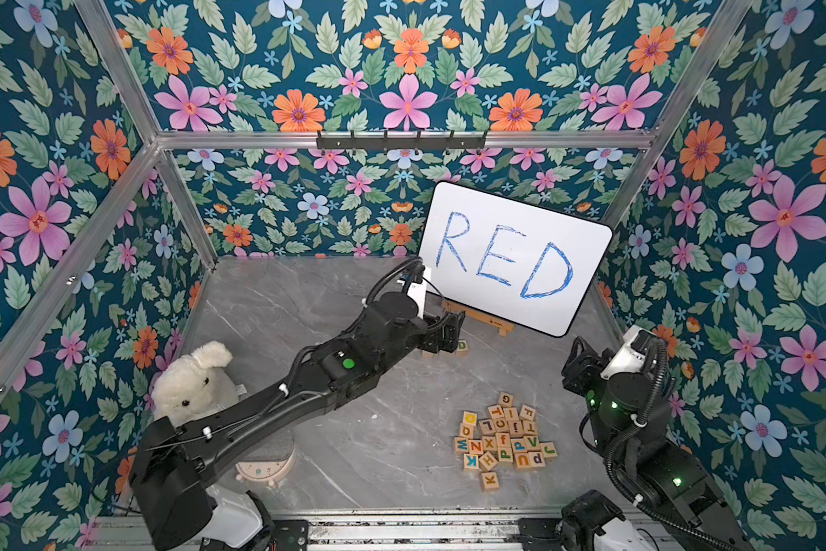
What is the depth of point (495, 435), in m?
0.86
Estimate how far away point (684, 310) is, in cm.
89.9
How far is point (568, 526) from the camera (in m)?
0.67
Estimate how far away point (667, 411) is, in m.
0.47
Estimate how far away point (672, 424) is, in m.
0.94
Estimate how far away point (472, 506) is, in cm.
79.9
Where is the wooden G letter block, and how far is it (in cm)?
(506, 400), 90.6 cm
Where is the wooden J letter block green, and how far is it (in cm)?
(548, 450), 83.9 cm
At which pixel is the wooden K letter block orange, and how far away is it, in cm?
(489, 478), 80.1 cm
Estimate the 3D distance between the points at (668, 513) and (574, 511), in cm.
22.2
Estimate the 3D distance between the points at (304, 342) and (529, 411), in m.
0.58
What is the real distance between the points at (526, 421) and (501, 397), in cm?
7.2
